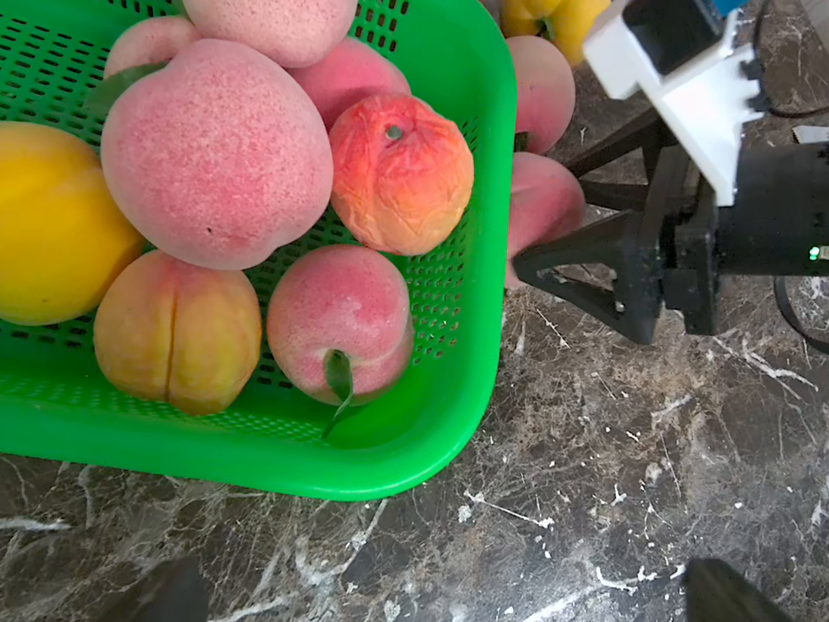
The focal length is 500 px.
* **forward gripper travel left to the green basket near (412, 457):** 93 mm
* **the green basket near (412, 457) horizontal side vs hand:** left
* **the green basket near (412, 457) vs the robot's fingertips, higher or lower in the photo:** higher
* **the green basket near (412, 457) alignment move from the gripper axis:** left: 11 mm / down: 58 mm
